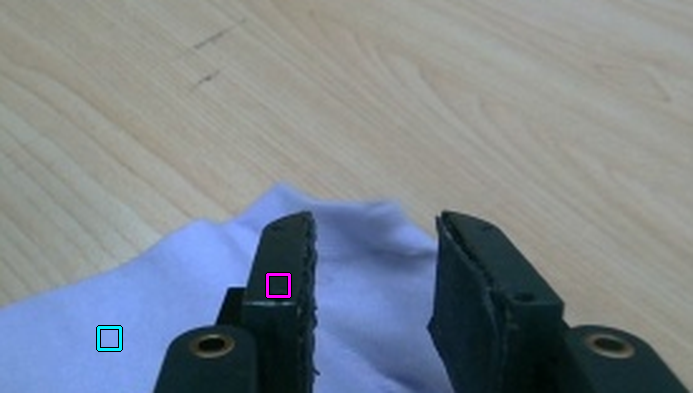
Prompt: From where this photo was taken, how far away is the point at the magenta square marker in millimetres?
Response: Roughly 77 millimeters from the viewpoint.

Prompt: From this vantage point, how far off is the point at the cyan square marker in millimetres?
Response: I'd say 152 millimeters.

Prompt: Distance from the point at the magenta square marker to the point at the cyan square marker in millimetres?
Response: It comes to 99 millimeters.

